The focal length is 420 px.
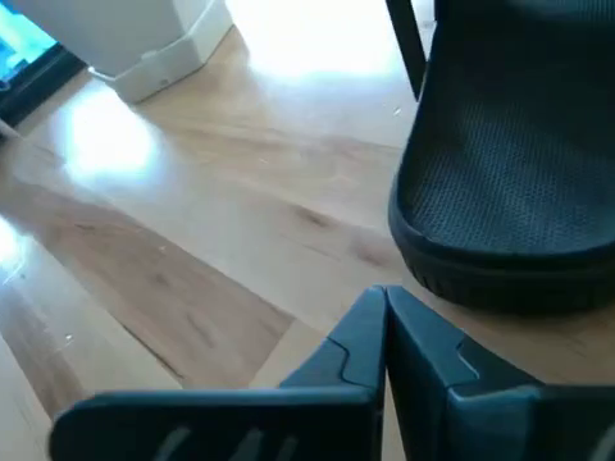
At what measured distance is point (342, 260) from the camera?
0.546ft

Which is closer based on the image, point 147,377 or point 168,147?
point 147,377

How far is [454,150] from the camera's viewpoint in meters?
0.14

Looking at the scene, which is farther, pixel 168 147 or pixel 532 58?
pixel 168 147

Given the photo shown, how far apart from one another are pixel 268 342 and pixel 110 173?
0.21 meters

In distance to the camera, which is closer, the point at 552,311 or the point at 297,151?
the point at 552,311

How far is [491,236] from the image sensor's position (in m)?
0.11

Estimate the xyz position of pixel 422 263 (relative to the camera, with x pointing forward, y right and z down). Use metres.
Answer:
(0.121, 0.034, 0.010)

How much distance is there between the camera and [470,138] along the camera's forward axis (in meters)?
0.14

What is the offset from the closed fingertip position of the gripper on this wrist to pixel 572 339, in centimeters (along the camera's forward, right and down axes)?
(0.3, 5.3, 1.2)

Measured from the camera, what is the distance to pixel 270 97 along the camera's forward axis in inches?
10.87

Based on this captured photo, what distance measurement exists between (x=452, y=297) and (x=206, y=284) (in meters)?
0.12

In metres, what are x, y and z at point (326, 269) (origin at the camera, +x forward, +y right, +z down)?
(0.168, 0.008, 0.016)

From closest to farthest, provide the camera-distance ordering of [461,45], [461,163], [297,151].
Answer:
[461,163]
[461,45]
[297,151]

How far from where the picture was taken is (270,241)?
193mm

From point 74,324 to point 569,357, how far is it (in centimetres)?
22.1

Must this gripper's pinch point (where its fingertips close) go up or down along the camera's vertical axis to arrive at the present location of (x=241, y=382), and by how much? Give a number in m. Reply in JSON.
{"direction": "down", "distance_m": 0.036}

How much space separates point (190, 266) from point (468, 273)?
139mm

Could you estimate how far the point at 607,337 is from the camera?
0.11 meters

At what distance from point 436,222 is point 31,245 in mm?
285

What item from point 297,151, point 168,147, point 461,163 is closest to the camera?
point 461,163

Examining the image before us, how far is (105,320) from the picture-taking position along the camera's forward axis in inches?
8.35

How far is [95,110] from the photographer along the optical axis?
0.41 metres

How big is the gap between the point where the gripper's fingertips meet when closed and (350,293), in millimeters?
48

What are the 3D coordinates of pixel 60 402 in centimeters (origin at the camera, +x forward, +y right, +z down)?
(19.1, -10.7, 7.5)

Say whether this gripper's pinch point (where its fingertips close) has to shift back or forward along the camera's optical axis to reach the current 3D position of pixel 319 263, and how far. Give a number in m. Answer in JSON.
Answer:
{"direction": "forward", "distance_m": 0.064}
